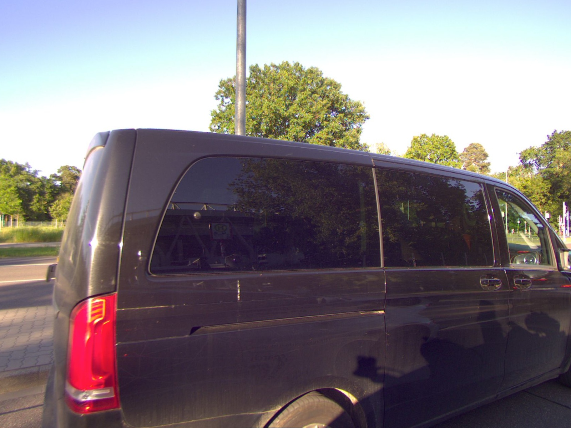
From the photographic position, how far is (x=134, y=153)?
1.45 metres

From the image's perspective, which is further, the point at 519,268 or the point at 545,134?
the point at 545,134

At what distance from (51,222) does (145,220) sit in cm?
31

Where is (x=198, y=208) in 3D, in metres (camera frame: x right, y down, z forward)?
(-0.40, -0.03, 1.58)

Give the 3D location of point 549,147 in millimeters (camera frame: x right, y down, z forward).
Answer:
(58511, -14269, 79803)

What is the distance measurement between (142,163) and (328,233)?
3.04 ft

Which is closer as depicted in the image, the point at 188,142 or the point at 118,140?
the point at 118,140

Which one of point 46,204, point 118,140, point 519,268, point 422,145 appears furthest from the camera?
point 422,145

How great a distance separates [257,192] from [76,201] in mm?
695

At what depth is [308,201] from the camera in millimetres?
1736

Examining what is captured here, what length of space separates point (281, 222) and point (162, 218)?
597 mm

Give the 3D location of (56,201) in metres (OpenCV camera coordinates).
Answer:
(-0.75, -0.04, 1.12)

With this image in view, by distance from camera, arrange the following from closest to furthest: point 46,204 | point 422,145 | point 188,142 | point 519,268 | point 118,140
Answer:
point 46,204 → point 118,140 → point 188,142 → point 519,268 → point 422,145

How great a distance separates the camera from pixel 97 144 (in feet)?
4.06

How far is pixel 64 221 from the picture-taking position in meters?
1.13

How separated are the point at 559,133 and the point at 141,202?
97.8 m

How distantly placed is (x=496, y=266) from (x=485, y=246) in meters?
0.47

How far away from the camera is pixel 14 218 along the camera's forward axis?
43.6 inches

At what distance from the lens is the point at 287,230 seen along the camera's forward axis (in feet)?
5.48

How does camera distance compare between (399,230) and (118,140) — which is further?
(399,230)

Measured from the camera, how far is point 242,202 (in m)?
1.51

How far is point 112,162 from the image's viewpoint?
126 centimetres

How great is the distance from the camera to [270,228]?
5.25 feet
